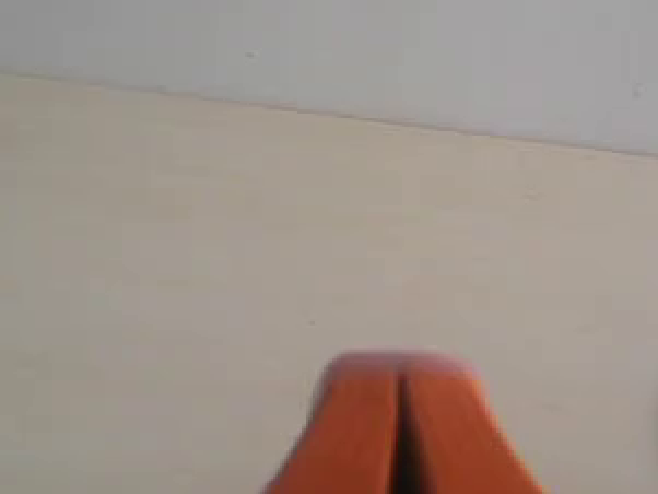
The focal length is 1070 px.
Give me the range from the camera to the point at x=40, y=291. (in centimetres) Approx. 48.4 cm.
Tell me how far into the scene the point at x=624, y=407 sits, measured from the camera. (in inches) Approx. 18.3 in.
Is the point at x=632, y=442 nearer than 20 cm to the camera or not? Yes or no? No.
